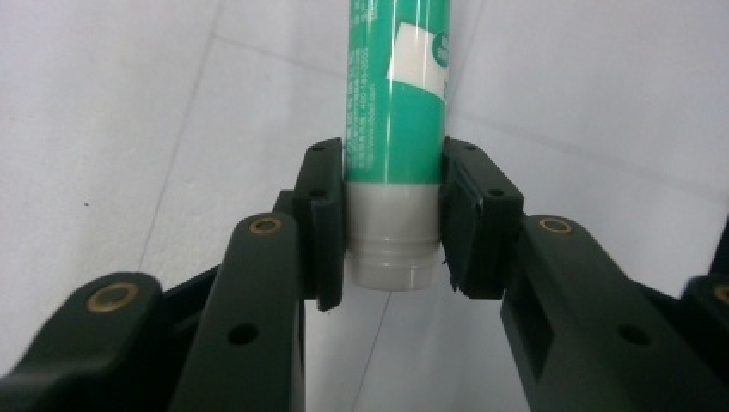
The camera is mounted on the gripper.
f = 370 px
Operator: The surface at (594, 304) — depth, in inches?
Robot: About 2.2 in
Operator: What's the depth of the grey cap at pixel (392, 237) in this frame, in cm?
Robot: About 8.4 cm
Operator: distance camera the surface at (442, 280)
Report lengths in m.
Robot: About 0.137 m
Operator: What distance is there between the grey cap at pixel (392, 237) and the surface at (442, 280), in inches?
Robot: About 2.4 in
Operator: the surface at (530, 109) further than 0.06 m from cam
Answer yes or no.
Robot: Yes
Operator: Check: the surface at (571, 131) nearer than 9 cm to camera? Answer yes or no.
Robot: No
